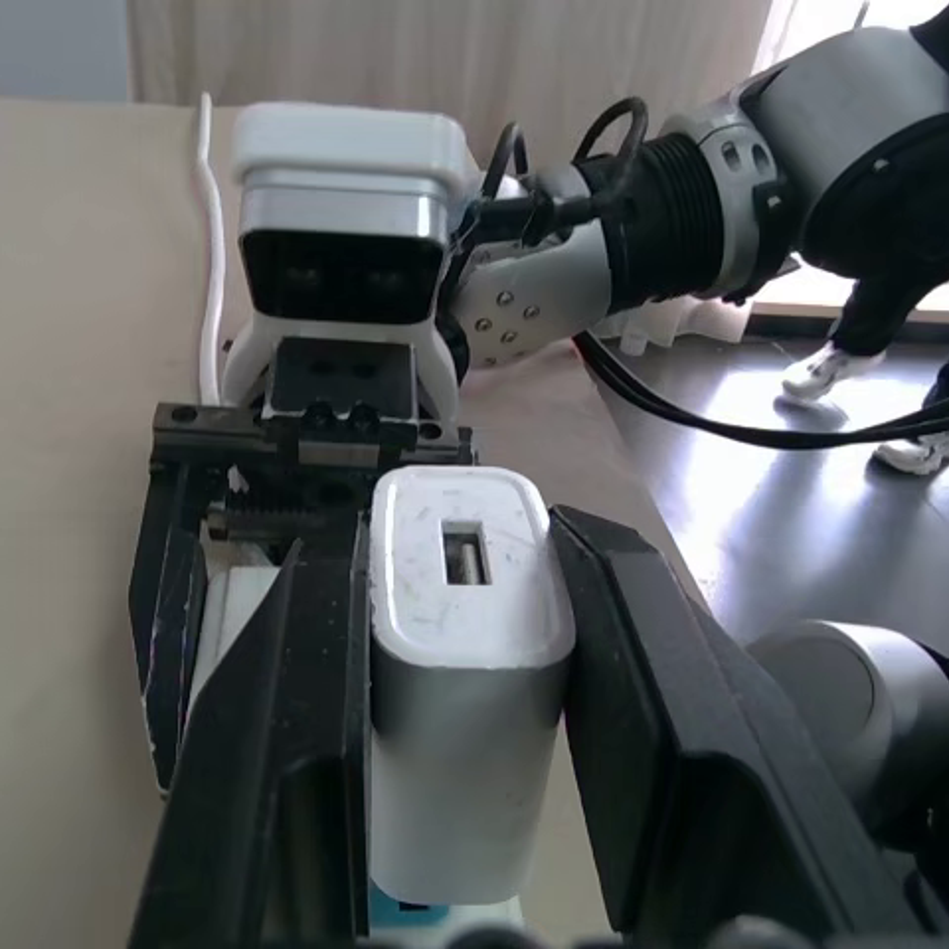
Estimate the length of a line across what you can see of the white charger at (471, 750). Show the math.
Physical size: about 5.7 cm
Edge pixels: (470, 467), (473, 904)
Size in pixels = sqrt((473 - 470)^2 + (904 - 467)^2) = 437 px
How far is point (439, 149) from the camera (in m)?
0.144
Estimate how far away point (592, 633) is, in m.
0.078
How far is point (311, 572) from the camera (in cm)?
8.4
